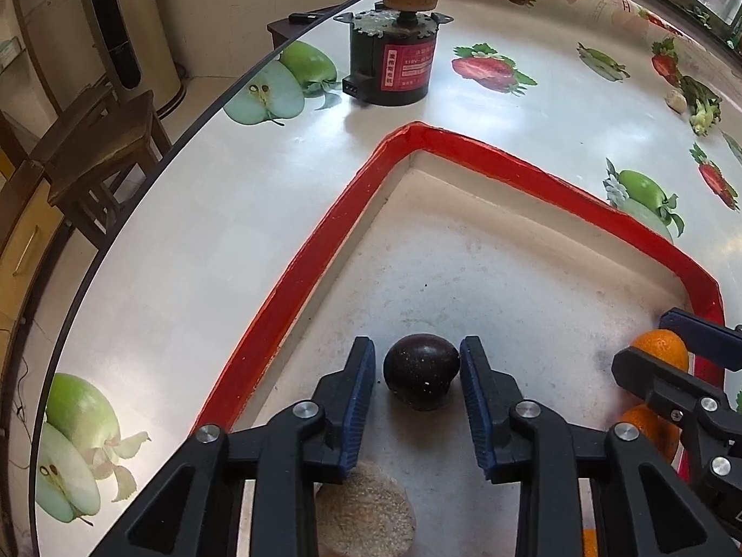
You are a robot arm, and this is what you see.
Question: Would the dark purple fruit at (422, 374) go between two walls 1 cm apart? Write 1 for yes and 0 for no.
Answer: 0

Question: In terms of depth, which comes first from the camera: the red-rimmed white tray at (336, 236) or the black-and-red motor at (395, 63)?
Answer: the red-rimmed white tray

